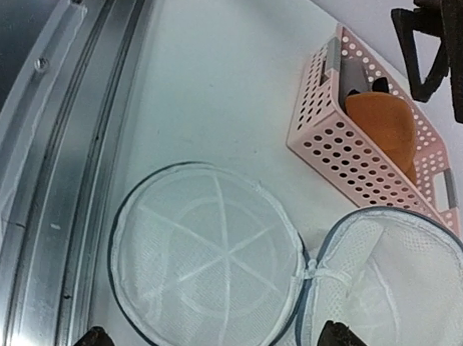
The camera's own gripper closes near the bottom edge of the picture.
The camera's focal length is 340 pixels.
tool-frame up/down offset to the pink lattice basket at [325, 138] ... down by 32 millimetres
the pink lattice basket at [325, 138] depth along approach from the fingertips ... 262 millimetres
